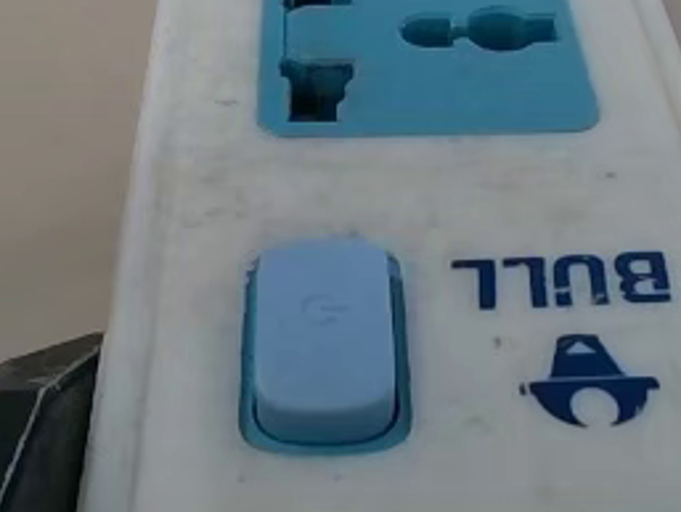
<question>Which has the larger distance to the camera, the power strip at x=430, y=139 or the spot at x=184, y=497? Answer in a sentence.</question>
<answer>Of the power strip at x=430, y=139 and the spot at x=184, y=497, the more remote from the camera is the power strip at x=430, y=139.</answer>
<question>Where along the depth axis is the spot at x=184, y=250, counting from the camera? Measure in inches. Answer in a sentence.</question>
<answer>The camera sees the spot at x=184, y=250 at a depth of 3.4 in.</answer>
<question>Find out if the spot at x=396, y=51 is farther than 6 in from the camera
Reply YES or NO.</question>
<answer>NO</answer>
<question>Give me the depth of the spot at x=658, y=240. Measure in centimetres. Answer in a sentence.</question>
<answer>From the viewpoint of this photo, the spot at x=658, y=240 is 8.7 cm away.</answer>
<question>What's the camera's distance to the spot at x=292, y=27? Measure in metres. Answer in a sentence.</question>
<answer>Looking through the camera, the spot at x=292, y=27 is about 0.109 m away.</answer>
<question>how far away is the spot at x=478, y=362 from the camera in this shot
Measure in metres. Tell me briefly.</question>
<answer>The spot at x=478, y=362 sits 0.079 m from the camera.</answer>
